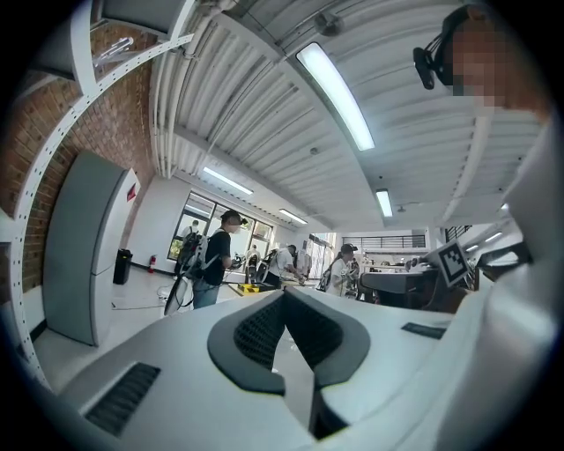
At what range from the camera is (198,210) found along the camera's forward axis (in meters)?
3.680

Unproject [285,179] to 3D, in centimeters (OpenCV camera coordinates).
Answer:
(8.0, -95.2, 278.4)

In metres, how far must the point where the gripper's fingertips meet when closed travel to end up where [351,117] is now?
1.442

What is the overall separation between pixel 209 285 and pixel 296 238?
4.308 meters

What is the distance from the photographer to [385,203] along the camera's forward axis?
2113 millimetres

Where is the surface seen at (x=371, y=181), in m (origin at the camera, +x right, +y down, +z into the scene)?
(1.664, -0.789, 2.146)

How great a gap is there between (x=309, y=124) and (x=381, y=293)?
75.31 inches

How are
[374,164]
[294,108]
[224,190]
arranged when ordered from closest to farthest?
[294,108] < [374,164] < [224,190]

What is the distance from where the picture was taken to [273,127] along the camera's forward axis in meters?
1.614

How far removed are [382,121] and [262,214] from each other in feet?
14.066

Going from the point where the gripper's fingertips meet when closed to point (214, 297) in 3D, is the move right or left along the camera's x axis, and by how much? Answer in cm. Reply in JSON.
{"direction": "left", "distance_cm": 64.4}

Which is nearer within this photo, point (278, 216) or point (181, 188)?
point (181, 188)

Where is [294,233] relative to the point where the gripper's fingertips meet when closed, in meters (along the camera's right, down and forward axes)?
(0.488, 0.372, 5.106)

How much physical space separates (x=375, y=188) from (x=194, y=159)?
397.3 cm

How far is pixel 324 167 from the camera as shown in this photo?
2.191m

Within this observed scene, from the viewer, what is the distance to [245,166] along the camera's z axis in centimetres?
251.7

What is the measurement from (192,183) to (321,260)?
16.856 ft

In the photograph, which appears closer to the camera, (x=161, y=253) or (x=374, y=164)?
(x=374, y=164)

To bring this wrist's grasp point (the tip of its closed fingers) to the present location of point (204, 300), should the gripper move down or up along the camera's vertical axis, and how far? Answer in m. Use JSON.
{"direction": "down", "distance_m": 0.655}

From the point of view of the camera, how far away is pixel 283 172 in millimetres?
2563

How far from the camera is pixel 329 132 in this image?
1515 millimetres

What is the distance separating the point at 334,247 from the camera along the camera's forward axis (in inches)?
192.21

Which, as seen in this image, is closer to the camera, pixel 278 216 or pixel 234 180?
pixel 234 180

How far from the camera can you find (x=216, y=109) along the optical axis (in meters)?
1.386

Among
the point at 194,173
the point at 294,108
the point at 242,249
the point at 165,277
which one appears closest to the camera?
the point at 294,108

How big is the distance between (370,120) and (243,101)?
1.470 metres

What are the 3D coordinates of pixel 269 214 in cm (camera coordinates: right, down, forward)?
(-49.9, -33.4, 504.3)
